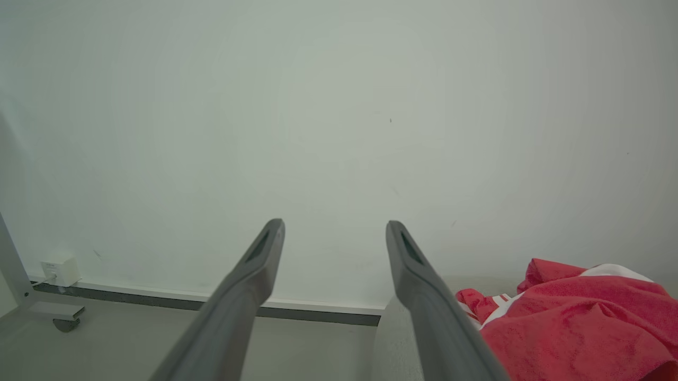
Query: I want to know how far the point at (328, 125) is from the camera. No need to be exact.
Result: The camera is 61 centimetres from the point at (328, 125).
Query: Say the depth of the point at (237, 56). No need to be exact.
Result: I'd estimate 57 centimetres.
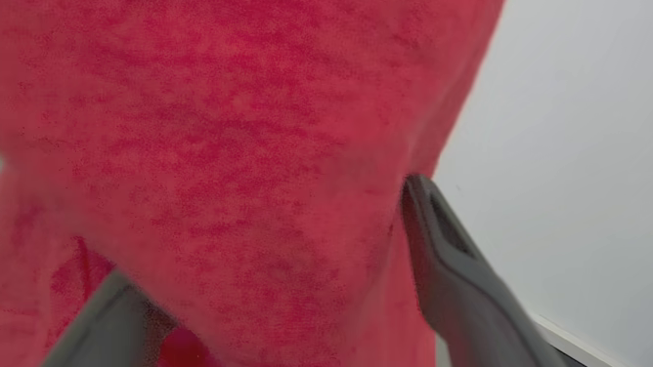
Query: I want to know how far the point at (510, 207) is from the camera. No need to be exact.
Result: The camera is 66 centimetres from the point at (510, 207).
Query: Say the depth of the point at (501, 84). No need to be exact.
Result: I'd estimate 59 centimetres.
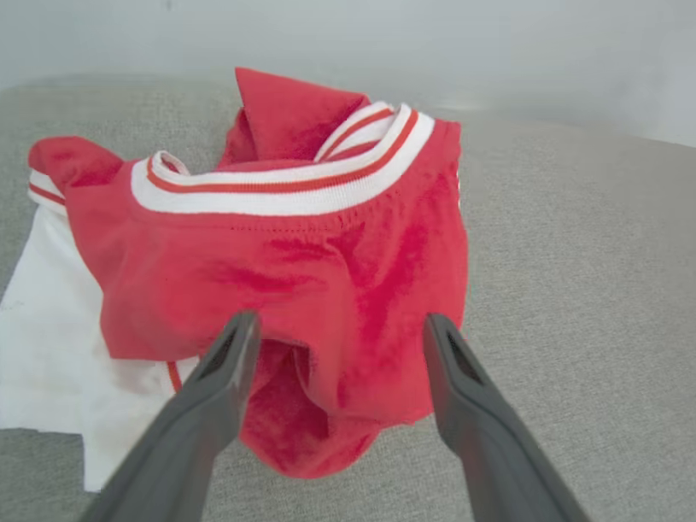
Query: I want to know how far the point at (169, 24) is from the camera. No need to be exact.
Result: The camera is 46 centimetres from the point at (169, 24).
Query: Say the depth of the point at (657, 412). No need to be exact.
Result: I'd estimate 24 centimetres.
